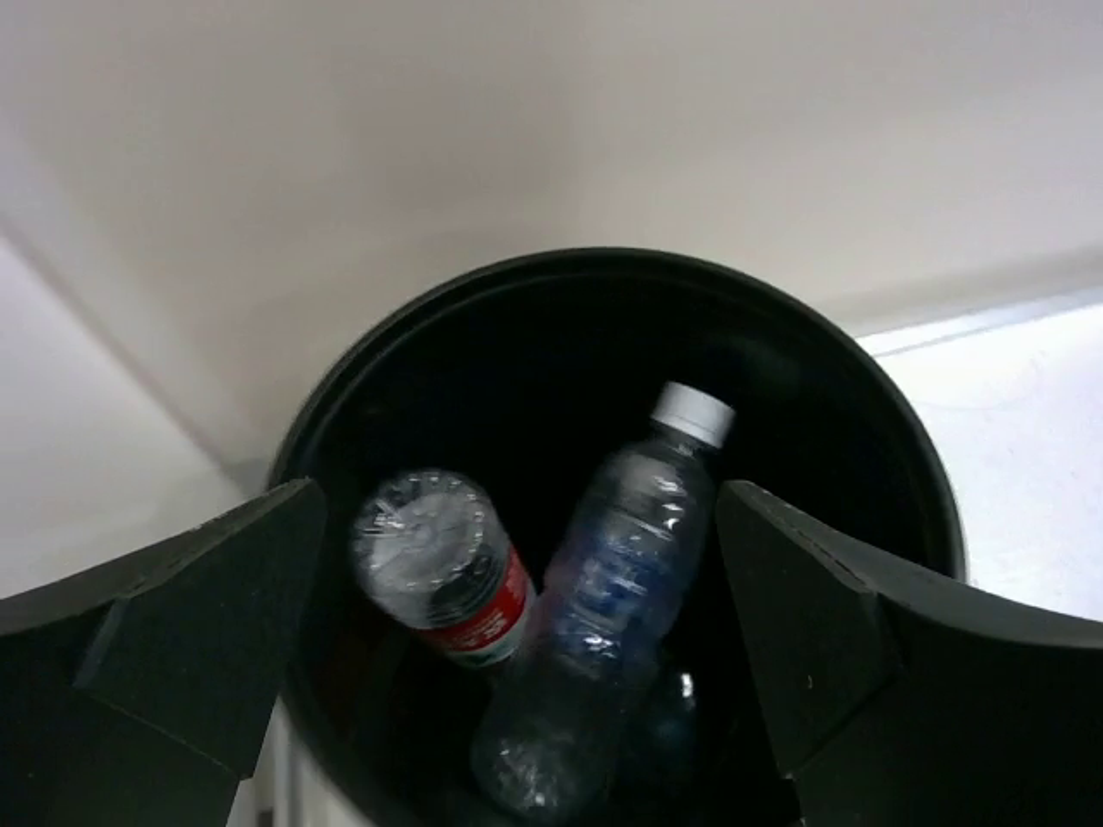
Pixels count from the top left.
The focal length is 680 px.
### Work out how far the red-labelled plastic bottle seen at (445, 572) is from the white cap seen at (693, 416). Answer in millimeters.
Close to 135mm.

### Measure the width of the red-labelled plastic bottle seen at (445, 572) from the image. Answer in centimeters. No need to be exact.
It's about 6cm across.

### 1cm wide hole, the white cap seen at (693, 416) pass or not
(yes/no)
no

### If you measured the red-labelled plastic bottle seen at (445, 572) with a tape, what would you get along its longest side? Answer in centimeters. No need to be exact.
It's about 9cm long.

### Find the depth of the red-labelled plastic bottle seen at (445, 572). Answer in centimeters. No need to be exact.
It's 28cm away.

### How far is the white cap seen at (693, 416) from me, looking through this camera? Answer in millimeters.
320mm or so.

